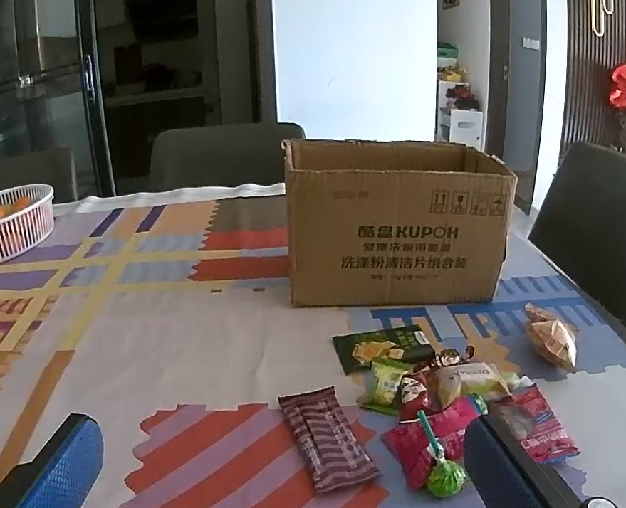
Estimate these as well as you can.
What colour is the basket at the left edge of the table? White
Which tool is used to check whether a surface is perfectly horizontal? A spirit level
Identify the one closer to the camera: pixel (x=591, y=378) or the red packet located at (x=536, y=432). red packet located at (x=536, y=432)
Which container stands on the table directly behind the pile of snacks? An open cardboard box stands on the table behind the snacks.
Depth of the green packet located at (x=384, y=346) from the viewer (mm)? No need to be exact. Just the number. 388
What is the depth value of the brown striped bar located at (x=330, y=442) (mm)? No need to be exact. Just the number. 288
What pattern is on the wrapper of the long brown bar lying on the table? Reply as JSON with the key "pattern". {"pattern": "stripes"}
